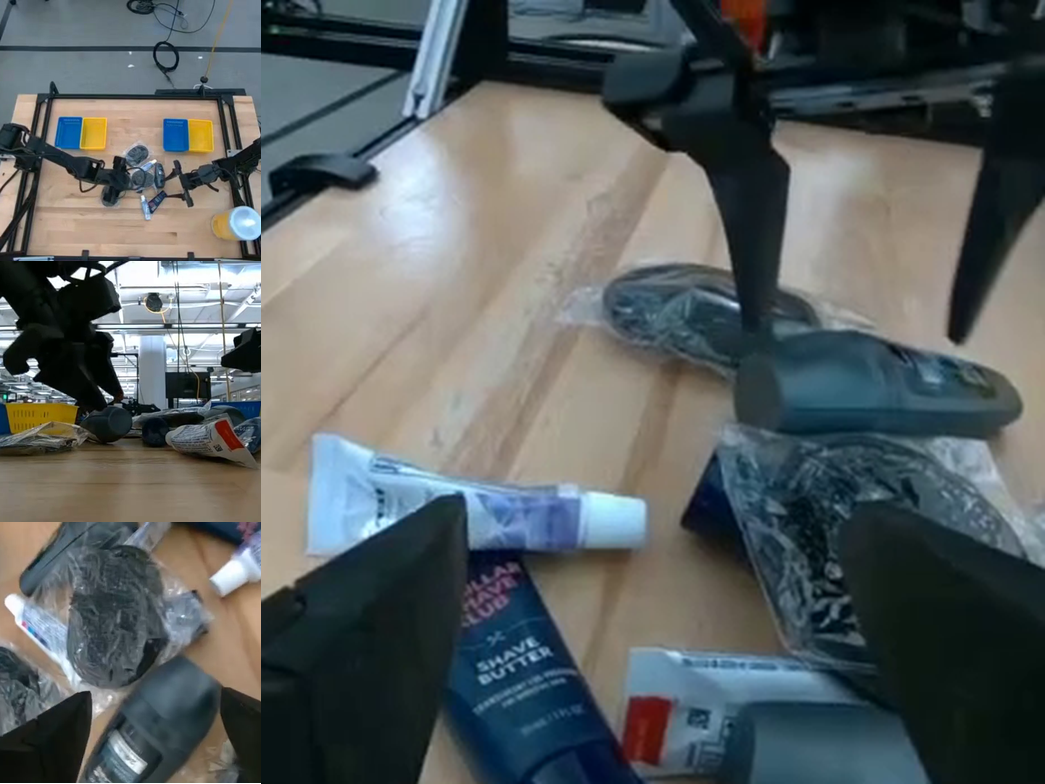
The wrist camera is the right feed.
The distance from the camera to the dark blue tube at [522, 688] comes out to 156 mm.
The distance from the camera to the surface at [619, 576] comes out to 211 mm.
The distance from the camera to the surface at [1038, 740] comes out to 72 mm.
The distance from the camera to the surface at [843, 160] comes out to 489 mm.
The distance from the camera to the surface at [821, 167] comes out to 476 mm.
